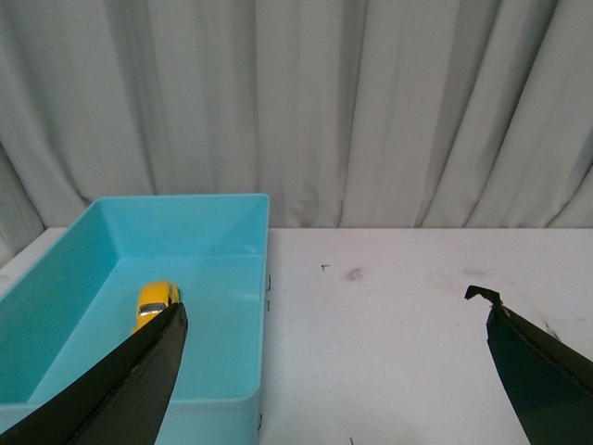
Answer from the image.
Please report the distance between the lens and pixel column 293, row 413. 13.6 in
Please report the distance between the lens and pixel column 289, row 28. 16.6 in
Please report the distance between the lens and the turquoise box seen at column 222, row 270. 20.5 in
Please report the distance between the lens and pixel column 254, row 26. 16.7 in
Please report the distance between the lens and pixel column 308, row 274. 20.8 in
Please report the distance between the lens and pixel column 459, row 413. 13.8 in
